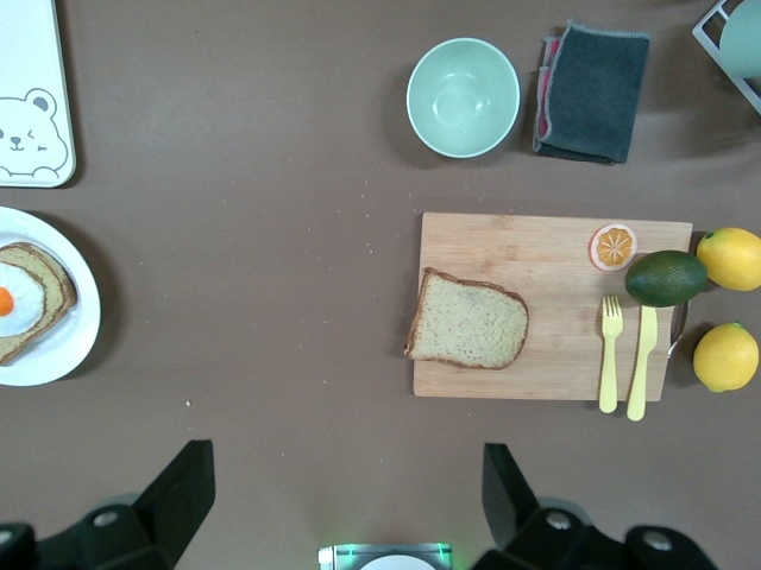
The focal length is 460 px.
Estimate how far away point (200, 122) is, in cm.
54.0
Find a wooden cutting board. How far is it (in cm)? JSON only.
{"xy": [535, 255], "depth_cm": 56.4}
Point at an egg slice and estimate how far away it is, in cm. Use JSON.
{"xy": [21, 296], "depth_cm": 53.4}
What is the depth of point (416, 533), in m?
0.665
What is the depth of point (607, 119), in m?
0.521
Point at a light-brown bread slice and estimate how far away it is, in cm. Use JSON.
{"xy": [469, 323], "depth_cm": 56.4}
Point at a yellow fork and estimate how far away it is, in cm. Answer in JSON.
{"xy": [611, 308], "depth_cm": 57.2}
